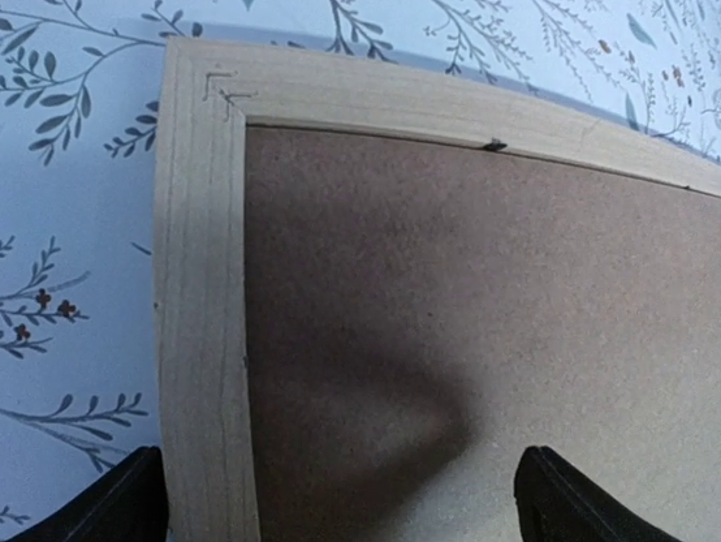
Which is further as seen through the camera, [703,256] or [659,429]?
[703,256]

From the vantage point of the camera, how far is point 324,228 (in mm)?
112

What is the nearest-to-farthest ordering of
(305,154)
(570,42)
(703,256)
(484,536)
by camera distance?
(305,154) → (484,536) → (570,42) → (703,256)

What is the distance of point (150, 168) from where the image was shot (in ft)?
0.325

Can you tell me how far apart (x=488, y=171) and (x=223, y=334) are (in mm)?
94

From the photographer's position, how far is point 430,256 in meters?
0.125

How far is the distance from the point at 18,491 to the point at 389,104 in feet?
0.469

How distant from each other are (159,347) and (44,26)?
93 mm

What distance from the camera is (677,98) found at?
21.4 cm

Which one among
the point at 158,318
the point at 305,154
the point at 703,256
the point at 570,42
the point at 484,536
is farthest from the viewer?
the point at 703,256

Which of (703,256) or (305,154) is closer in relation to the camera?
(305,154)

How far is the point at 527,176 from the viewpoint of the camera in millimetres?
143

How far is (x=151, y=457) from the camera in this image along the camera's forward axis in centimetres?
8.7

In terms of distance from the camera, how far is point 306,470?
108mm

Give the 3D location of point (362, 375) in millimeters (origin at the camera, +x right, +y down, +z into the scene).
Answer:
(1, 28, 116)

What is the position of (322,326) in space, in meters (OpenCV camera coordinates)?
(-0.010, 0.014, 0.112)

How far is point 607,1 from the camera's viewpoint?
190 millimetres

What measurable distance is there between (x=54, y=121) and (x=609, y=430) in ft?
0.734

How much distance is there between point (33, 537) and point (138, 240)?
0.070 metres

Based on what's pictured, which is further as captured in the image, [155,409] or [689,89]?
[689,89]

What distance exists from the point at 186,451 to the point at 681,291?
0.761ft

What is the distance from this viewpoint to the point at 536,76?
0.513 ft

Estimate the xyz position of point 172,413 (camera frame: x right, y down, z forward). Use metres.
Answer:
(-0.041, 0.032, 0.088)
